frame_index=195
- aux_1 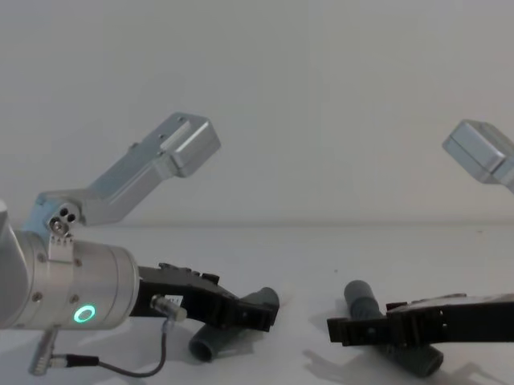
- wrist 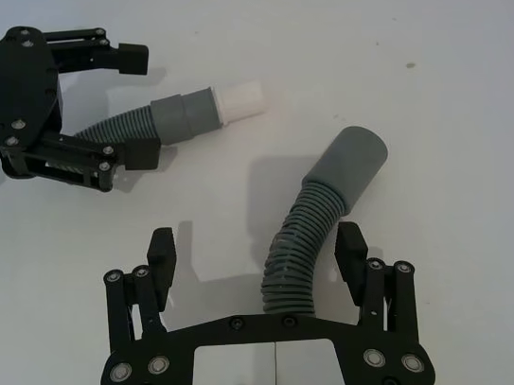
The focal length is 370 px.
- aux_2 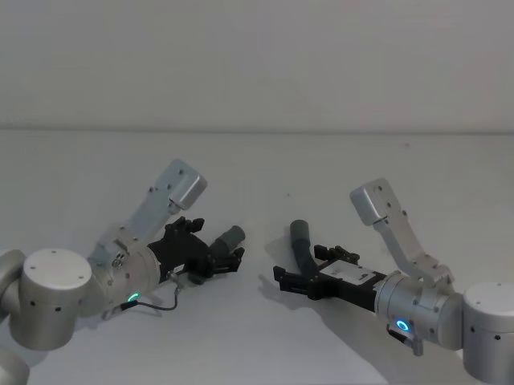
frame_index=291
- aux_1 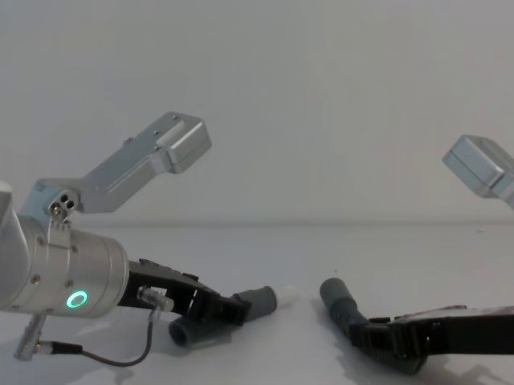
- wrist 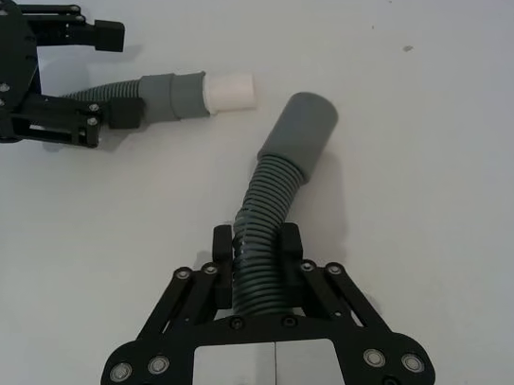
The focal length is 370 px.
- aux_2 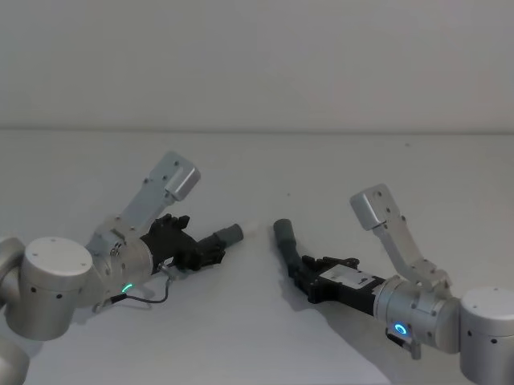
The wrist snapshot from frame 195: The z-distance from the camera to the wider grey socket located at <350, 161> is 16.9 centimeters.
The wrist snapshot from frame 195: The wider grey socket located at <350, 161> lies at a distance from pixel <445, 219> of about 5.2 centimeters.
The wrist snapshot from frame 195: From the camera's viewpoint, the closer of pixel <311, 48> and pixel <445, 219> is pixel <445, 219>.
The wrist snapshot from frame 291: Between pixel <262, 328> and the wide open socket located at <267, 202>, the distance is 6.5 centimeters.
